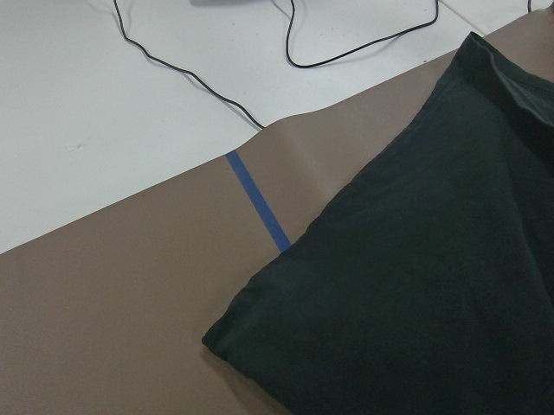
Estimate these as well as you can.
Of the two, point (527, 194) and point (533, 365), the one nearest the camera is point (533, 365).
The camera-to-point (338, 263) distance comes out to 0.284 metres.
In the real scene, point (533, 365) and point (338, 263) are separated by 0.133 metres, point to point.
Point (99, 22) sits 0.655 metres from the camera.
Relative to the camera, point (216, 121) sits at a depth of 0.521 metres.
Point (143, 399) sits 0.261 metres from the camera.
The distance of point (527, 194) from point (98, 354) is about 0.334 metres.
